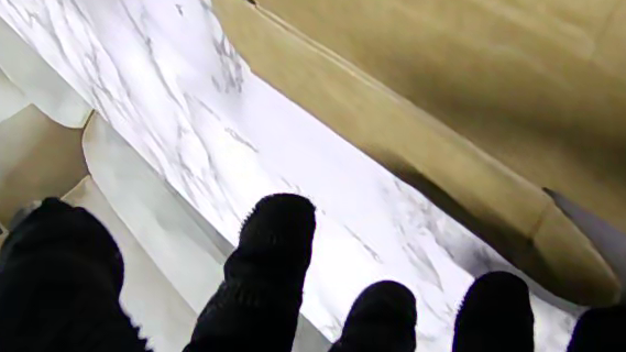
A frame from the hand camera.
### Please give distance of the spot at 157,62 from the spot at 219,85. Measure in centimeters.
Looks like 5.3cm.

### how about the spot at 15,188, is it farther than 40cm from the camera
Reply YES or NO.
YES

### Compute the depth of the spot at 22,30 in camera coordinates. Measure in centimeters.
44.3cm or so.

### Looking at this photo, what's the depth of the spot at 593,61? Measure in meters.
0.096m, roughly.

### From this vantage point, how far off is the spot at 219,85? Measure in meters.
About 0.248m.

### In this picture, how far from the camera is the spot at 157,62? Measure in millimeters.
Roughly 283mm.

